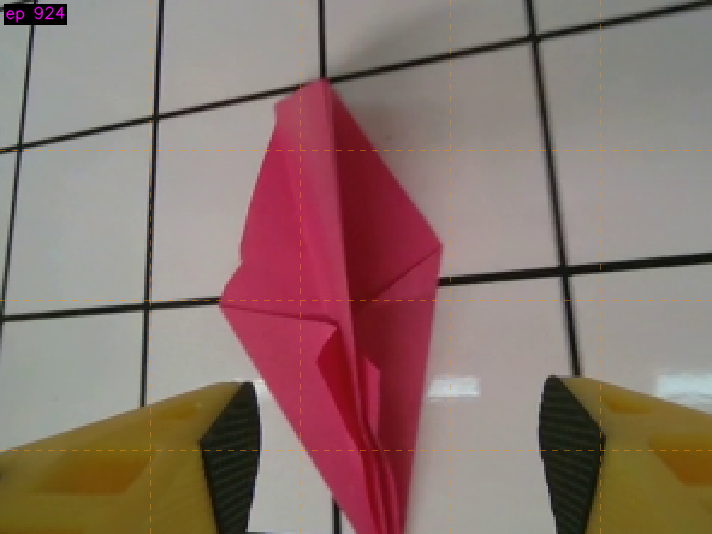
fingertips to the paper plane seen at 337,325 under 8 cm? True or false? False
